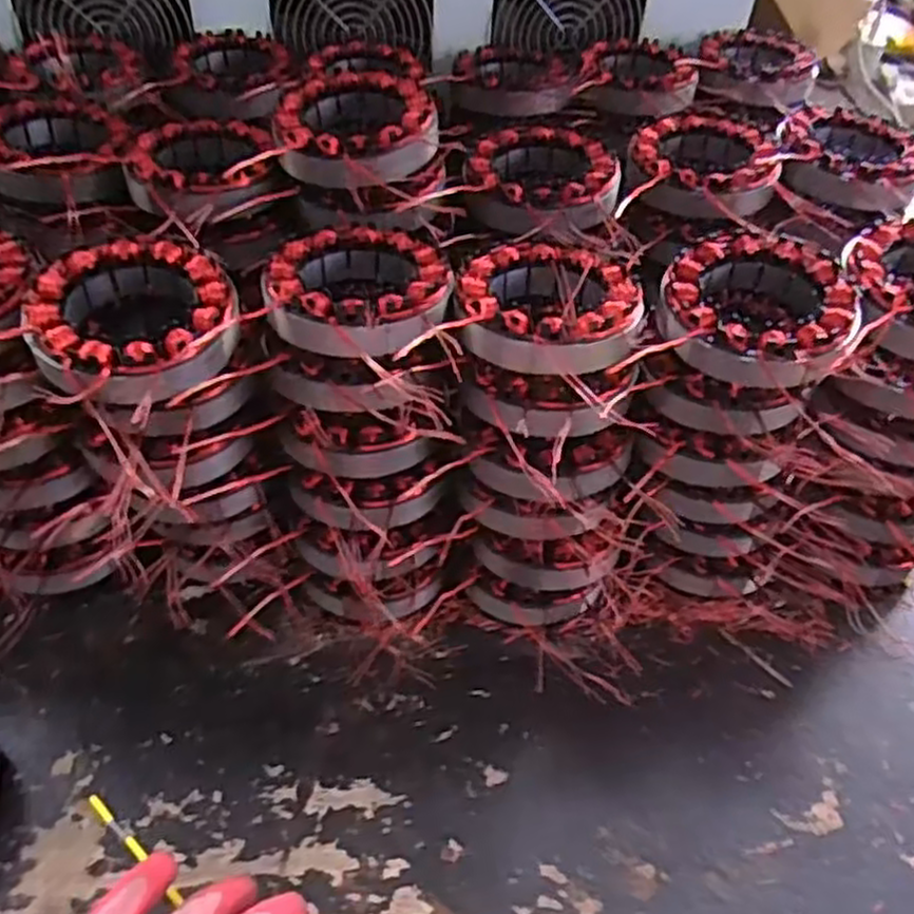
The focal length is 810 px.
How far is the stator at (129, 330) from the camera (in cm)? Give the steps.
Opposite edges: (20, 322), (239, 322)
Actual size ≈ 9.8 cm
Size in the image = 239 − 20 = 219 px
Distance from the camera = focal length × actual size / size in the image = 810 × 9.8 / 219 = 36.2 cm
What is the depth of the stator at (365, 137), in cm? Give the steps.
Opposite edges: (273, 130), (438, 130)
Actual size ≈ 9.0 cm
Size in the image = 438 − 273 = 165 px
Distance from the camera = focal length × actual size / size in the image = 810 × 9.0 / 165 = 44.2 cm
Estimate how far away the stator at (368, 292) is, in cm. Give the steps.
Opposite edges: (262, 292), (452, 292)
Actual size ≈ 9.0 cm
Size in the image = 452 − 262 = 190 px
Distance from the camera = focal length × actual size / size in the image = 810 × 9.0 / 190 = 38.4 cm
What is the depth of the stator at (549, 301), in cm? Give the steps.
Opposite edges: (458, 309), (644, 309)
Actual size ≈ 8.7 cm
Size in the image = 644 − 458 = 186 px
Distance from the camera = focal length × actual size / size in the image = 810 × 8.7 / 186 = 37.9 cm
